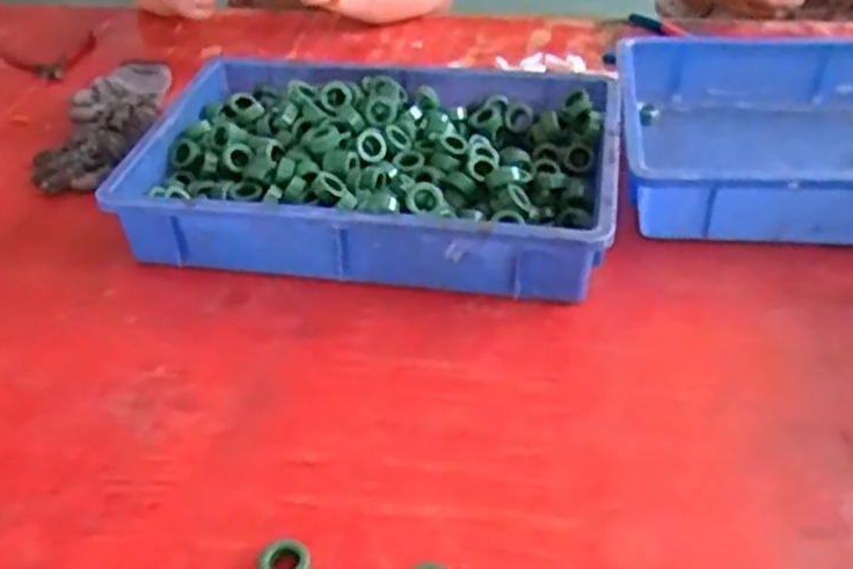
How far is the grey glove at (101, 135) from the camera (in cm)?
100.2
